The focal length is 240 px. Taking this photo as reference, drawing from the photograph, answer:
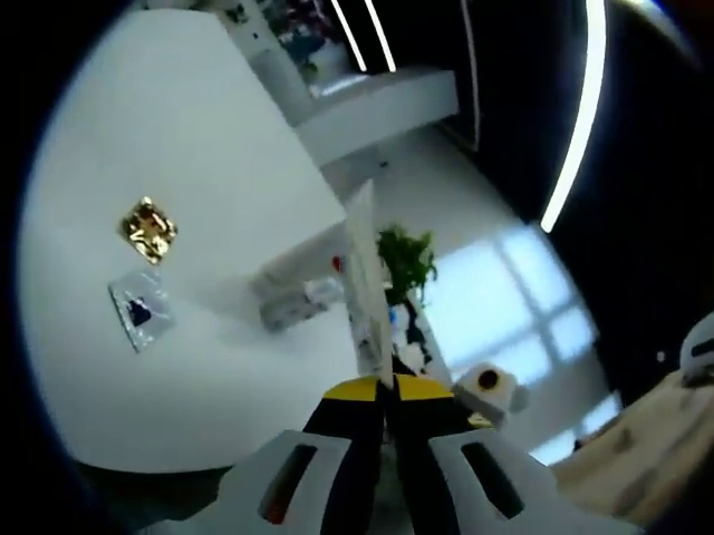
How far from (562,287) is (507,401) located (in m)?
2.678

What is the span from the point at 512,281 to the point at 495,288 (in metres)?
0.215

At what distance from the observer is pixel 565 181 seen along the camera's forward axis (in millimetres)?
1520

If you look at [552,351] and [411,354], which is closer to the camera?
[411,354]

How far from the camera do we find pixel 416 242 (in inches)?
44.45

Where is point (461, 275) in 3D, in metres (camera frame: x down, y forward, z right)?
(0.018, 2.407, 0.871)

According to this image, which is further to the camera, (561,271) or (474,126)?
(474,126)

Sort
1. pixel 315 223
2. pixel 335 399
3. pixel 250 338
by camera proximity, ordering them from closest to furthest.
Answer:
pixel 335 399 < pixel 250 338 < pixel 315 223

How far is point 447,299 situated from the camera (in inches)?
92.88

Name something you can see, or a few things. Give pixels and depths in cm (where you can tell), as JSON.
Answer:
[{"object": "red collar", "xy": [337, 264], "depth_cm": 34.6}, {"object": "small gold foil packet", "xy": [148, 226]}, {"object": "green potted plant", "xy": [405, 256], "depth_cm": 108.5}, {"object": "white tube", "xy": [322, 291], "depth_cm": 29.8}]

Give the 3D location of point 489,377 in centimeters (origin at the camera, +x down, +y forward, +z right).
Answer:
(11.8, 23.1, 12.6)

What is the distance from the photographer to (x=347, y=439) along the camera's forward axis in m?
0.061

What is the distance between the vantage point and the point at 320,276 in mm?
347

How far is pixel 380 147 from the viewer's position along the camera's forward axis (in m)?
3.258

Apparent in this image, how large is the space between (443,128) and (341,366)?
3959mm

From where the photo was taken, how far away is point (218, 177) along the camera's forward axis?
0.304 meters

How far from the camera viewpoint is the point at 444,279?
2436 mm

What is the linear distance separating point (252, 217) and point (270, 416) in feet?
1.090
